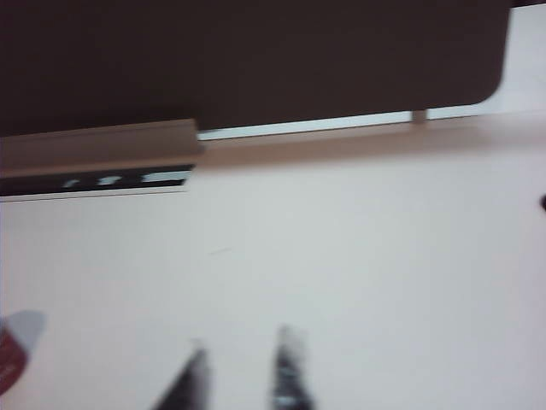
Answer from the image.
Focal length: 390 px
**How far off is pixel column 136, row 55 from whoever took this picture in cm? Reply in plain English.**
The distance between the camera and pixel column 136, row 55 comes out to 55.0 centimetres.

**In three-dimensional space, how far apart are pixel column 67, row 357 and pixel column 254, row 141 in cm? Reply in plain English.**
As the crow flies, pixel column 67, row 357 to pixel column 254, row 141 is 38.8 centimetres.

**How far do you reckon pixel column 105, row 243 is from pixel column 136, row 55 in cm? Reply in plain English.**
In the real scene, pixel column 105, row 243 and pixel column 136, row 55 are separated by 27.8 centimetres, point to point.

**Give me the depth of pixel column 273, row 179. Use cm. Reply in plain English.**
Along the camera's viewing axis, pixel column 273, row 179 is 49.1 centimetres out.

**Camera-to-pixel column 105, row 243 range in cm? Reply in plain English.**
The distance from the camera to pixel column 105, row 243 is 43.1 centimetres.

